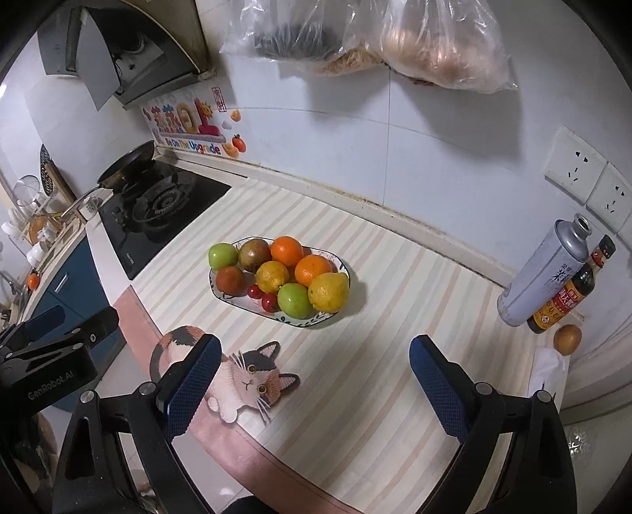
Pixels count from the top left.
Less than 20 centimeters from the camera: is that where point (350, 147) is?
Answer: No
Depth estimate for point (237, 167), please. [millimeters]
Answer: 699 millimeters
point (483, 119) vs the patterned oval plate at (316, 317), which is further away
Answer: The patterned oval plate at (316, 317)
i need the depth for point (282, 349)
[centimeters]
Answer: 39.1 centimeters
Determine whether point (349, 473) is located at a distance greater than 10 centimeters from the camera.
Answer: Yes
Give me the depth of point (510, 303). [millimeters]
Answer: 332 millimeters
